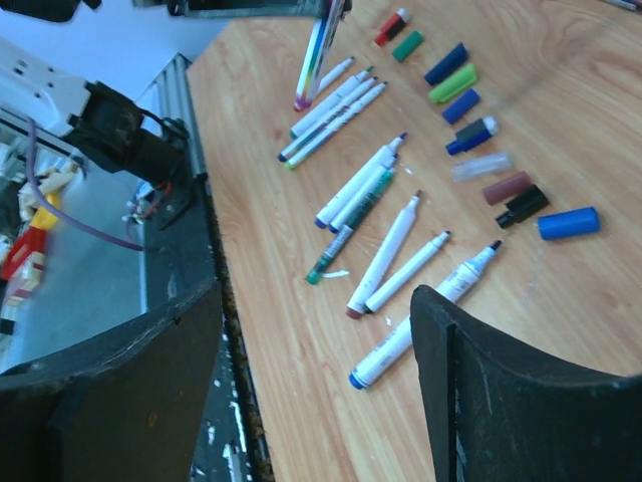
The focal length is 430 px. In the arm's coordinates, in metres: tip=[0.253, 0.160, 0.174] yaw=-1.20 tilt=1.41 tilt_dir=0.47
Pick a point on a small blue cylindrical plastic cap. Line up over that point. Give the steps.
Small blue cylindrical plastic cap: pixel (575, 223)
Where the gripper would land: (472, 372)
Gap right in the picture ≈ 0.078 m
Gap up in the picture ≈ 0.072 m
Picture right, in the arm's axes = (cos(yaw), sin(yaw)) = (cos(-1.20), sin(-1.20)) = (0.362, -0.932)
Picture up, in the arm's axes = (-sin(yaw), cos(yaw)) = (0.932, 0.362)
Move = gap right * picture right + gap up * picture up = 0.078 * (0.362, -0.932) + 0.072 * (0.932, 0.362) = (0.095, -0.047) m
Goal = tip + move = (0.253, 0.160) + (0.095, -0.047) = (0.348, 0.113) m
Distance to move = sqrt(0.095^2 + (-0.047)^2) = 0.106 m
Lined up before the move (within 0.02 m)? 0.106 >= 0.02, so no
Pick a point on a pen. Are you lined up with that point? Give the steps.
Pen: pixel (373, 196)
Where the gripper would land: (472, 372)
Gap right in the picture ≈ -0.058 m
Gap up in the picture ≈ 0.150 m
Picture right, in the arm's axes = (cos(yaw), sin(yaw)) = (cos(-1.20), sin(-1.20)) = (0.362, -0.932)
Picture up, in the arm's axes = (-sin(yaw), cos(yaw)) = (0.932, 0.362)
Move = gap right * picture right + gap up * picture up = -0.058 * (0.362, -0.932) + 0.150 * (0.932, 0.362) = (0.119, 0.108) m
Goal = tip + move = (0.253, 0.160) + (0.119, 0.108) = (0.372, 0.268) m
Distance to move = sqrt(0.119^2 + 0.108^2) = 0.161 m
Lined up (within 0.02 m)? 0.161 >= 0.02, so no
